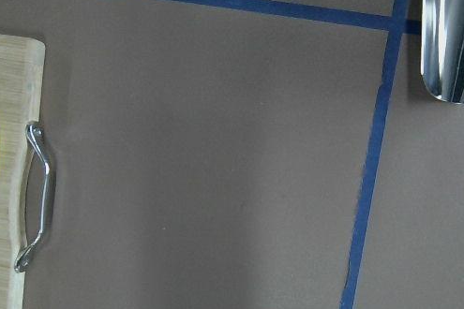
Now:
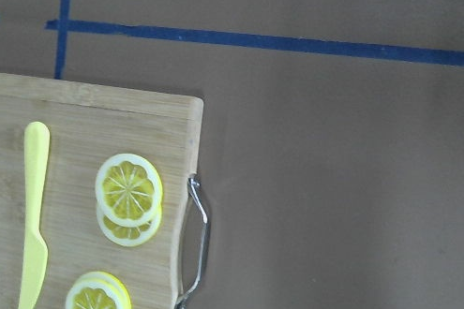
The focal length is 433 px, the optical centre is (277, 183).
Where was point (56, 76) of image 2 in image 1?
out of view
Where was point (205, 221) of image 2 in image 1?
[47, 171]
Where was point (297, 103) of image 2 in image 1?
[144, 49]
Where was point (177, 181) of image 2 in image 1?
[14, 128]
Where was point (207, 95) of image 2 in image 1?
[49, 38]
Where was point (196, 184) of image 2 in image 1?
[37, 133]
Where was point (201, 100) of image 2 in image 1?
[41, 43]
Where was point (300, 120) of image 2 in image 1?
[147, 67]
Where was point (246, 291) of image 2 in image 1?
[95, 243]
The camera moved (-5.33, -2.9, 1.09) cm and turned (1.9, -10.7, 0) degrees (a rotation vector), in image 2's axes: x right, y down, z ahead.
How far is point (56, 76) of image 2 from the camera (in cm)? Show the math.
In image 1: out of view, so can't triangulate
Depth ~ 38.3 cm
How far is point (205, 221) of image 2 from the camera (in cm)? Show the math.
In image 1: (47, 171)
Lens distortion: small
Corrected for the turn = (47, 171) rotated by (-1.9, 10.7, 0) degrees = (142, 186)
Parallax in x = 142 - 205 = -63 px
Pixels from centre = 142 - 277 = -135 px
Depth = (focal length * move right - pixels from centre * move ahead) / parallax = (433 * (-5.33) - (-135) * 1.09) / (-63) = (-2307.89 - (-147.15)) / (-63) = -2160.74 / (-63) = 34.3 cm
